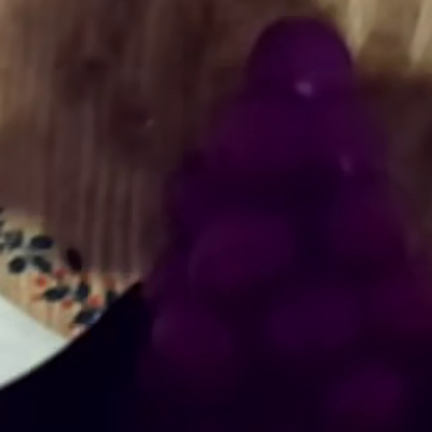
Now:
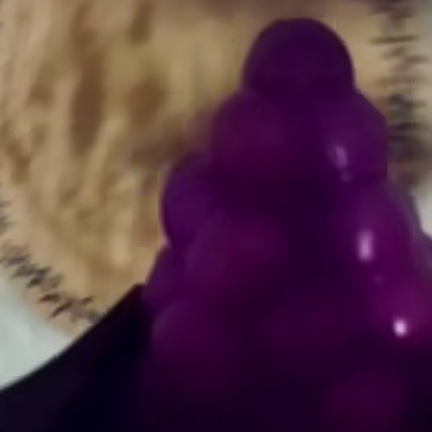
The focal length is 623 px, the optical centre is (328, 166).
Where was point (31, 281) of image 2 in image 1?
[9, 262]
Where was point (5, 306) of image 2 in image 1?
out of view
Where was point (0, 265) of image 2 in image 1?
out of view
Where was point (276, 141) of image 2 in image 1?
moved
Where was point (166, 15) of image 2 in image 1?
out of view
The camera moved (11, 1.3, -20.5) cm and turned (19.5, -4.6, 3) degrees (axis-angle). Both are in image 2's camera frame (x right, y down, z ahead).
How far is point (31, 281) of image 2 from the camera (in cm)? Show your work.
In image 1: (9, 262)
Lens distortion: too large to triangulate
Estimated depth ≈ 35.2 cm
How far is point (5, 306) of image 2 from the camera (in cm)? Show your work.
In image 1: out of view, so can't triangulate
Estimated depth ≈ 36.3 cm
